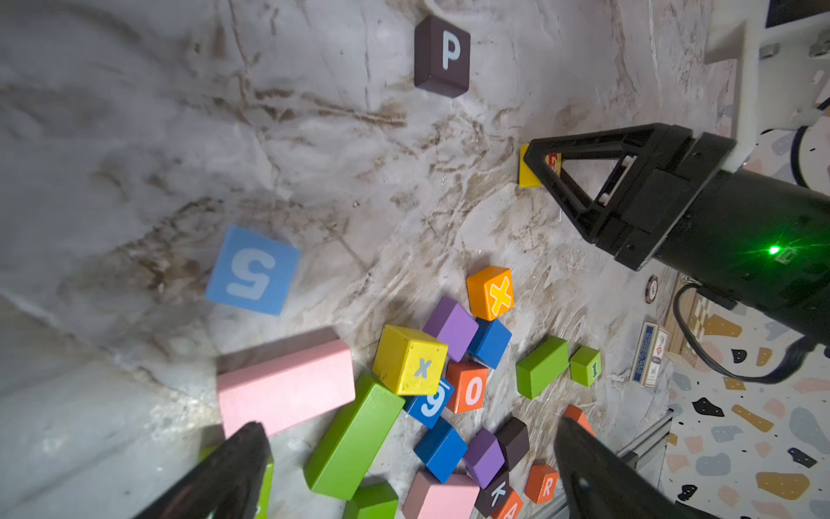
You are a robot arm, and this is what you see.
> After going 90 millimetres forward, am I still short of the block located at (x=255, y=267)? (Y/N)
N
> Work out how much the end effector should move sideways and vertically to point at the block located at (x=255, y=267). Answer in mm.
Move 66 millimetres left and 32 millimetres up to align with the block located at (x=255, y=267).
